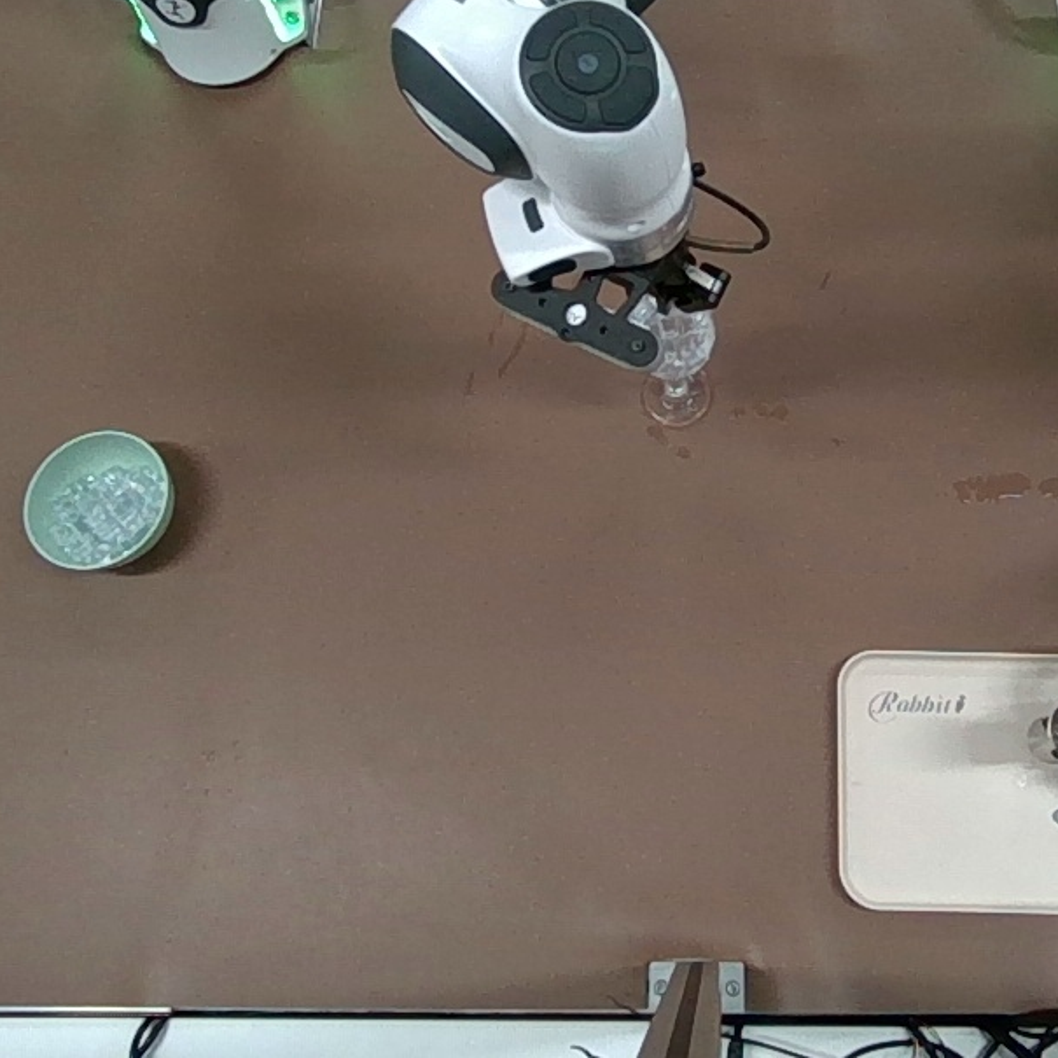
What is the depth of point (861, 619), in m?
1.070
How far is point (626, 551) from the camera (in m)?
1.101
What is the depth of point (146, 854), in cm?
101.2
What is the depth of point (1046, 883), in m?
0.983
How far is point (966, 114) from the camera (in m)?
1.264
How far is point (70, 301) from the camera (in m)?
1.211
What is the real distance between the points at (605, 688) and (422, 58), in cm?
62.6
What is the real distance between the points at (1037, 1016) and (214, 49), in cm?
123.6
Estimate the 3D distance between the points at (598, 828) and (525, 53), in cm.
69.8
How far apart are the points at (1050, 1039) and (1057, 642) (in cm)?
32.7
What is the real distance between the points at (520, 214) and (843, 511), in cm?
51.5
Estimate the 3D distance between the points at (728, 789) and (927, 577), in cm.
26.8
